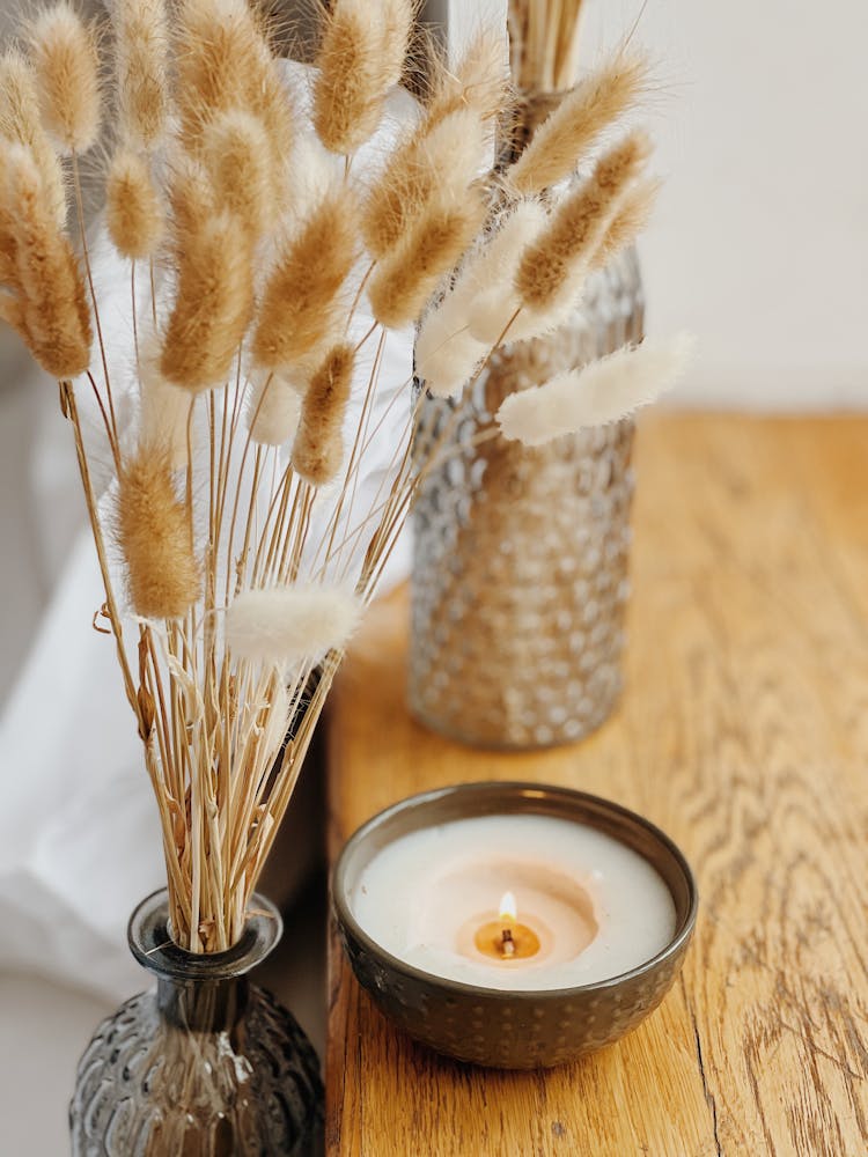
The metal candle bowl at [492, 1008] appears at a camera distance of 558 millimeters.
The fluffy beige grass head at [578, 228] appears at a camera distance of 491 millimeters.
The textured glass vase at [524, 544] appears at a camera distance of 746 millimeters.
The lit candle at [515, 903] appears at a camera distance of 619 millimeters.
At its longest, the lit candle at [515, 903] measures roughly 101 millimeters.
